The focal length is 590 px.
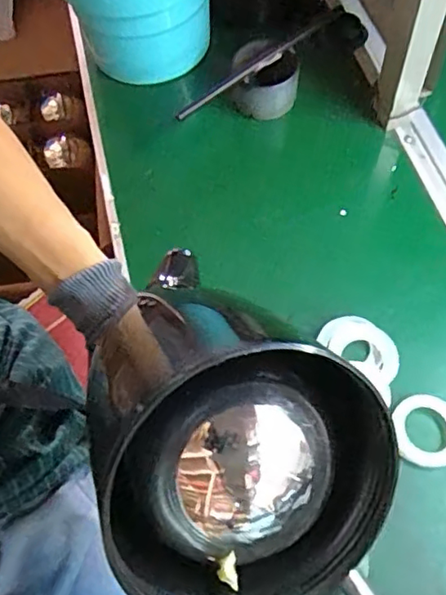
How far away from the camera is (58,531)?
0.431m

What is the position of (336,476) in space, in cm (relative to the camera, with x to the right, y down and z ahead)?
(5.1, 8.1, 27.7)

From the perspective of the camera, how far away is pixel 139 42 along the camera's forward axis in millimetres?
637

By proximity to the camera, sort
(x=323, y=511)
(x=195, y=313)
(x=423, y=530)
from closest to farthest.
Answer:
1. (x=323, y=511)
2. (x=195, y=313)
3. (x=423, y=530)

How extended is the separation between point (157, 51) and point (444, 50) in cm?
44.9

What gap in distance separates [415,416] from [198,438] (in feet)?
1.009

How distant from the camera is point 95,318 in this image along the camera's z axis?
1.399 feet

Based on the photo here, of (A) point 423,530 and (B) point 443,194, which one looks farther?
(B) point 443,194

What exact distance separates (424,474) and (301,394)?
0.934ft

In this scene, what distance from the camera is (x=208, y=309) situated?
0.310 metres

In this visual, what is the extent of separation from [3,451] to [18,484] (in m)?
0.027

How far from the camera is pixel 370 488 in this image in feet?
0.882

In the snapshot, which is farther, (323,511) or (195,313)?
(195,313)

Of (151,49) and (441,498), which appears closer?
(441,498)

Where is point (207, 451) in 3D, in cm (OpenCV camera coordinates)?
(-0.8, 7.1, 28.0)

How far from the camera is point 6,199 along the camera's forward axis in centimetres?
41.0

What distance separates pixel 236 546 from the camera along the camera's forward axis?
27.8 cm

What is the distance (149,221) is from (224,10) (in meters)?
0.325

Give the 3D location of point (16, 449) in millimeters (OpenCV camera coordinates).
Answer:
(-156, 114, 450)

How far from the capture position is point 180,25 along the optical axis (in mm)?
642

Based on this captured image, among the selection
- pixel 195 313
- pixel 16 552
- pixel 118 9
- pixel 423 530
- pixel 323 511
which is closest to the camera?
pixel 323 511

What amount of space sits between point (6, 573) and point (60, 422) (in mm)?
119

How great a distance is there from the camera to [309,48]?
67.6 centimetres
